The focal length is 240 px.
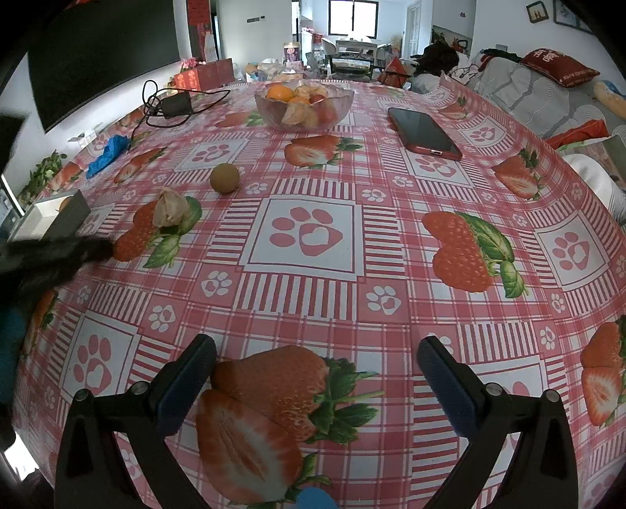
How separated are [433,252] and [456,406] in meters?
0.11

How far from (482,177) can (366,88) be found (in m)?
0.39

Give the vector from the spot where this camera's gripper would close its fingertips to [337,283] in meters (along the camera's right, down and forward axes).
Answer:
(0.011, -0.027, 0.005)

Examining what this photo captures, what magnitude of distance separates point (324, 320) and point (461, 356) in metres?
0.08

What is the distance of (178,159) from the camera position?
23.6cm

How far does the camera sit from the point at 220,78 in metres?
1.96

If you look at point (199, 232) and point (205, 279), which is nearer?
point (205, 279)

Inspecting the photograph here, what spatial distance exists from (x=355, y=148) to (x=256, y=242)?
0.16m

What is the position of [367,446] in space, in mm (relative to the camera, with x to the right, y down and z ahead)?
(23, 79, 83)

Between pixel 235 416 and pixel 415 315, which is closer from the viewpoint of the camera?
pixel 235 416

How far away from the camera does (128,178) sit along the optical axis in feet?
0.74

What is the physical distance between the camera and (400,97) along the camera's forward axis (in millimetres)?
408

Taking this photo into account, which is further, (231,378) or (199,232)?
(199,232)

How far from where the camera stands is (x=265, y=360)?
0.11 meters

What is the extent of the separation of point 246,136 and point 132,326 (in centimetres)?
25.2

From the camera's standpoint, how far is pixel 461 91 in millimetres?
323

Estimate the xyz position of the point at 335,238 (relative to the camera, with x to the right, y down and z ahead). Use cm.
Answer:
(1.3, -1.8, 15.4)

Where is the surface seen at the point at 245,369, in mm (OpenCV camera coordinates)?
(-33, 49, 104)

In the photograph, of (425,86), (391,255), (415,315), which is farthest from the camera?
(425,86)

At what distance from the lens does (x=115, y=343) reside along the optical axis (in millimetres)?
106

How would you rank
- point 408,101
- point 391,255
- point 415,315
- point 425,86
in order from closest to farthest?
point 415,315, point 391,255, point 408,101, point 425,86

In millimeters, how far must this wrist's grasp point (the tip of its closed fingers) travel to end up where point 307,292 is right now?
23

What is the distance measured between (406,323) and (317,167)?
6.15 inches

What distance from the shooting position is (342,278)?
0.448 feet

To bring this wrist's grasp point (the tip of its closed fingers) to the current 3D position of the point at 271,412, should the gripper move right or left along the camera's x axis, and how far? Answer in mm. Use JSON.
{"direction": "left", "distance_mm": 21}

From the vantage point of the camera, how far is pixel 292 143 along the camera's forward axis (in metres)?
0.24

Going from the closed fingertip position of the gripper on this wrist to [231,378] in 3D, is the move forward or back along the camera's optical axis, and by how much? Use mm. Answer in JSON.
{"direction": "back", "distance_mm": 28}
